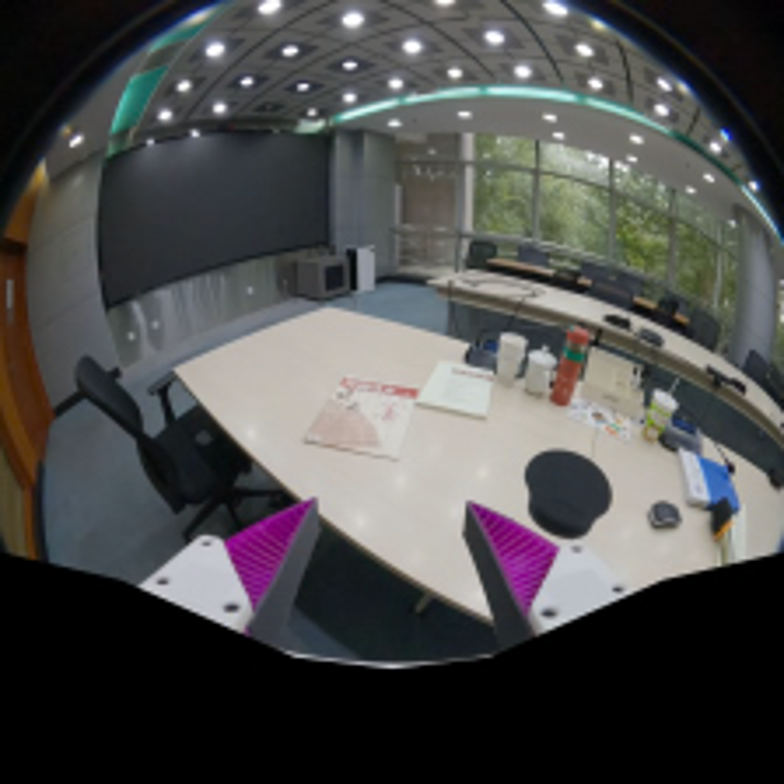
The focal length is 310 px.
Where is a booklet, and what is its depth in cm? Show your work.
Location: (369, 418)
Opposite edges: (322, 407), (408, 425)
Size in pixels = √((408 - 322)² + (425 - 407)²) = 88 px
Physical size ≈ 21.8 cm
Distance = focal length × physical size / size in pixels = 310 × 21.8 / 88 = 76.8 cm
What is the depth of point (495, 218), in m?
4.59
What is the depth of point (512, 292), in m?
2.02
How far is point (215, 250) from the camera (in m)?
3.19
